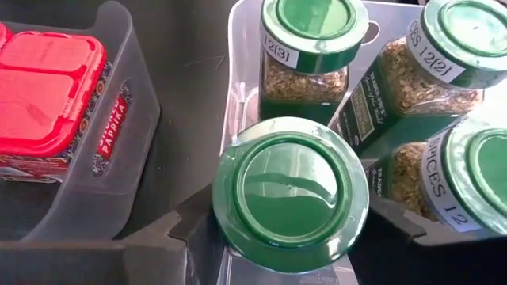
**Question:** Measuring in pixels up from the bottom edge of the photo, is the green-lidded jar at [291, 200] at a lesser height than the green lid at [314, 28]?
**Answer:** yes

**Question:** Under the convention that brightness falls off with distance from the lens in a depth image, which object shows up more dimly, the green lid or the green-lidded jar?
**Answer:** the green lid

